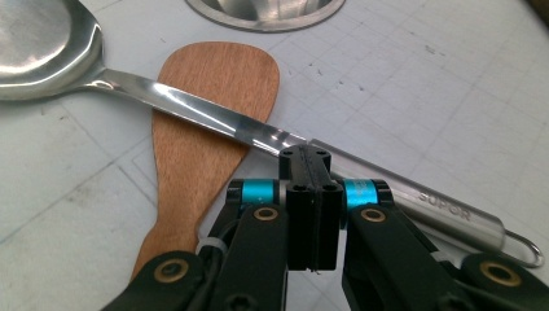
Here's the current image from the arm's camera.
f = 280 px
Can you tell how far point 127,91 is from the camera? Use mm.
Point 127,91 sits about 167 mm away.

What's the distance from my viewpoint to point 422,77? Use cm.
The camera is 19.8 cm from point 422,77.

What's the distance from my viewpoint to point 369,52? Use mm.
About 209 mm from the camera.

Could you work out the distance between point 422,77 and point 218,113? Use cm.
Close to 14.6 cm.

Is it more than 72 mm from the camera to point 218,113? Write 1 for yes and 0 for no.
1

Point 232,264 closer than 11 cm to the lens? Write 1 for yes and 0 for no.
1

